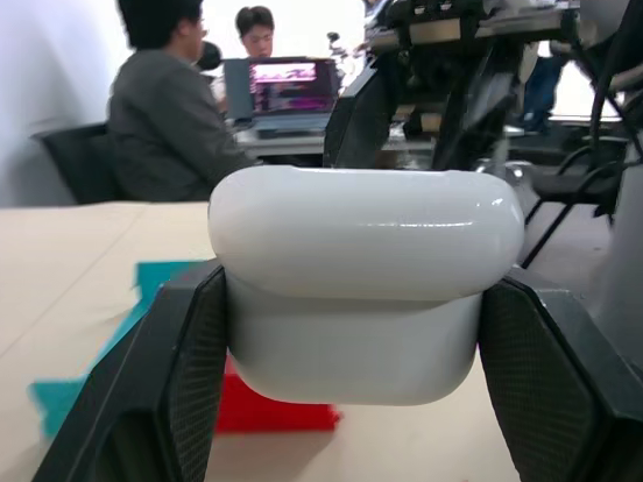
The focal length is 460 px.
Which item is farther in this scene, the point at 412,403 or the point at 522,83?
the point at 522,83

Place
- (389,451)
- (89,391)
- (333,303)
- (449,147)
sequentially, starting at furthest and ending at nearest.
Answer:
(389,451) → (449,147) → (333,303) → (89,391)

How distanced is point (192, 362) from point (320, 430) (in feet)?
0.727

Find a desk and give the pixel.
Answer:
[284,143]

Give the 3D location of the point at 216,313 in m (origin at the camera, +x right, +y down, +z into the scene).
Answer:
(-0.020, 0.014, 0.085)

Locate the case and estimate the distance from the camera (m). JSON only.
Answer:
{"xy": [366, 284], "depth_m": 0.078}

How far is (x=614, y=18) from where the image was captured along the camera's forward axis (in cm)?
27.0

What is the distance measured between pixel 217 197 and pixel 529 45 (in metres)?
0.165

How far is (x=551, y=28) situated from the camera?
0.558 feet

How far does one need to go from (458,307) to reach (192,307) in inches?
1.88

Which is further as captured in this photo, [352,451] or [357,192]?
[352,451]

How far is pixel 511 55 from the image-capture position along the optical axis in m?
0.184

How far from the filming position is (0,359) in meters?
0.351

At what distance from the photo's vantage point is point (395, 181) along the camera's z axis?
8.0cm

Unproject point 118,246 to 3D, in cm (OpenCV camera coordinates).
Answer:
(-26.2, 0.7, 58.9)

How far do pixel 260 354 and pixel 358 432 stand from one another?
207 mm

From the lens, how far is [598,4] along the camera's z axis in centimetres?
26.6

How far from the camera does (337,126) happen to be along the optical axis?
19.3 cm

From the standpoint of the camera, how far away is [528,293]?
0.257 ft
